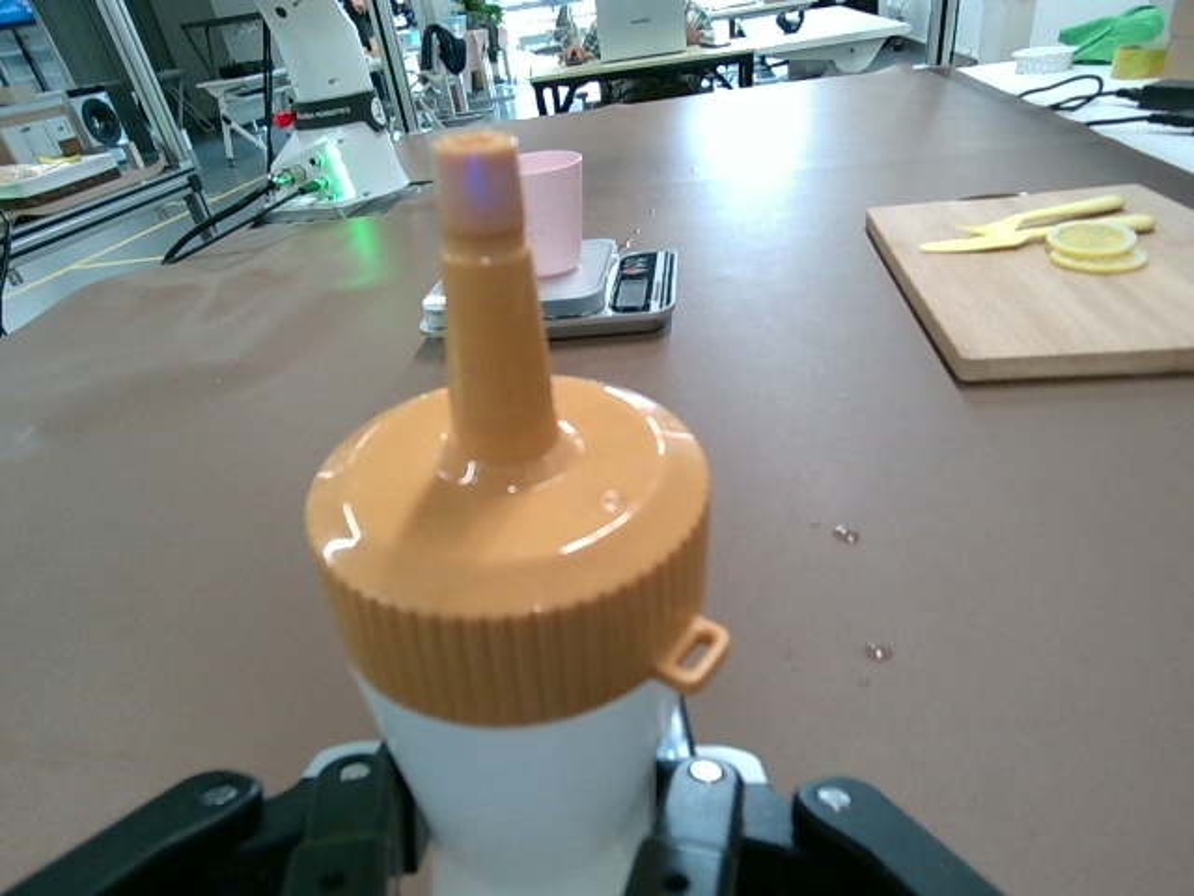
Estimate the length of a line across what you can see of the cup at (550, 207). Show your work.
Real span ≈ 9.9 cm
Opposite edges: (550, 152), (550, 275)
Span in pixels = 275 - 152 = 123 px
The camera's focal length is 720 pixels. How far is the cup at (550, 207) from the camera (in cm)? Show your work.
Depth = focal length × real span / span in pixels = 720 × 9.9 / 123 = 58.0 cm
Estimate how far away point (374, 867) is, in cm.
8.7
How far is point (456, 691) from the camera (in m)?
0.089
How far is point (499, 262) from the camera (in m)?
0.082
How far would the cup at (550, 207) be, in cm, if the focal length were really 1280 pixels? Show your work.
Depth = focal length × real span / span in pixels = 1280 × 9.9 / 123 = 103.0 cm
